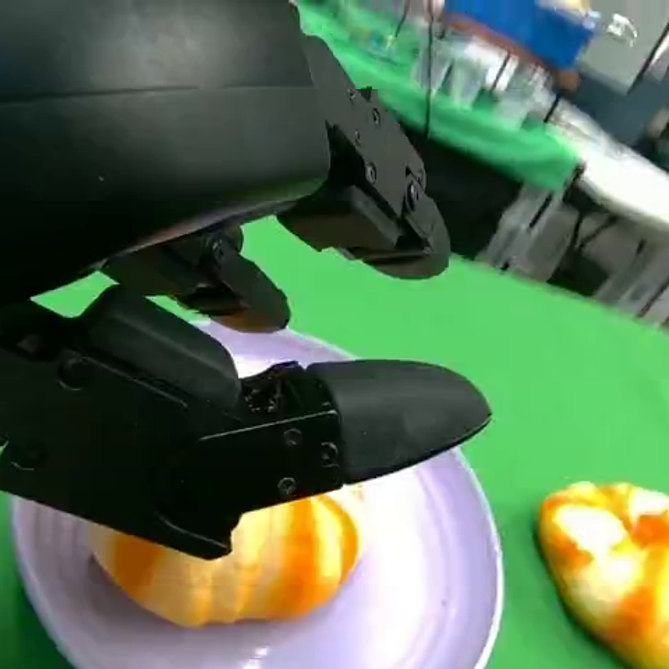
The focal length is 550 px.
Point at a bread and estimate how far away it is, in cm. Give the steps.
Position in the image: (297, 549)
Edge pixels: (116, 583), (363, 546)
Size in the image = sqrt((363 - 116)^2 + (583 - 546)^2) = 250 px
True size: about 8.6 cm
Depth = focal length * true size / size in the image = 550 * 8.6 / 250 = 18.9 cm
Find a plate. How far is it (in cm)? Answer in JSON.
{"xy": [418, 605], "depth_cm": 21.9}
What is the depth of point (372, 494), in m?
0.259
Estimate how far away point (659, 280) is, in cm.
113.1
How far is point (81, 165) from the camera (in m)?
0.057
